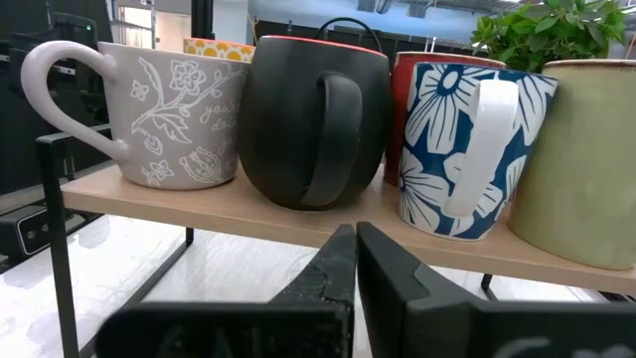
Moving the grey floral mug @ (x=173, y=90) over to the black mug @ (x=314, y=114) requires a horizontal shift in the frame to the right.
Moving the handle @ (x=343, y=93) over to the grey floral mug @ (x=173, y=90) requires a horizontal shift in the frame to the left.
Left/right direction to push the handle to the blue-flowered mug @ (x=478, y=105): right.
